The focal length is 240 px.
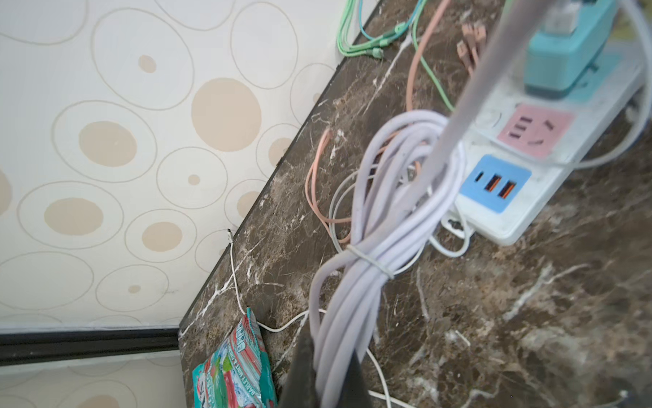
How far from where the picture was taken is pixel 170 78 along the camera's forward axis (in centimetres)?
32.2

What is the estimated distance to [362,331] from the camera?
0.241 ft

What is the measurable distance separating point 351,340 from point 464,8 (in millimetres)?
352

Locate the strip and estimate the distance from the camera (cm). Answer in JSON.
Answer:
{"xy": [520, 222], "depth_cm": 16.5}

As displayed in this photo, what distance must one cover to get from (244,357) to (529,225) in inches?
12.59

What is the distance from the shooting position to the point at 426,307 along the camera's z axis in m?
0.209

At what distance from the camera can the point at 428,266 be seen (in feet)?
0.717

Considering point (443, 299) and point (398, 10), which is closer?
point (443, 299)

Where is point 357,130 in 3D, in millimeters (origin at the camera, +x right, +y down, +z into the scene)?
(42, -91, 326)

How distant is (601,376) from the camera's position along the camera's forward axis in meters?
0.142

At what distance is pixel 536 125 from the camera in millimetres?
174

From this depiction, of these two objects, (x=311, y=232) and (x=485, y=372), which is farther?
(x=311, y=232)

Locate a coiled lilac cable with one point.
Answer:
(374,253)

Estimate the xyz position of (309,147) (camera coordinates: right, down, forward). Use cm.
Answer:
(-2.7, -8.2, 38.2)

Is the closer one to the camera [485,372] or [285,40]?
[485,372]

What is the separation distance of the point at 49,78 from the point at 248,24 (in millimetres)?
235

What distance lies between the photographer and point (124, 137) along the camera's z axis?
0.324m

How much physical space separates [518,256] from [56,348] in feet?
2.068

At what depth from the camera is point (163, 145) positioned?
1.159 ft
